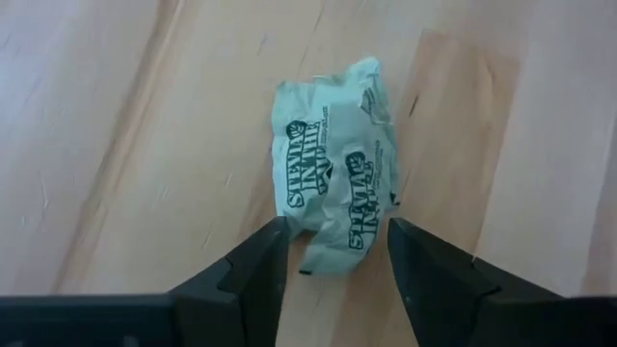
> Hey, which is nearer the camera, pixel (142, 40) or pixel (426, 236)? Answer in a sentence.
From the camera's viewpoint, the closer of pixel (142, 40) and pixel (426, 236) is pixel (426, 236).
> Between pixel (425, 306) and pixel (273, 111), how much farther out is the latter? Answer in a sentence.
How much farther pixel (273, 111) is than pixel (425, 306) from the camera: 32 millimeters.
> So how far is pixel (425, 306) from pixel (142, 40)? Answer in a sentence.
The direct distance between pixel (425, 306) and pixel (142, 40) works out to 134 millimeters.
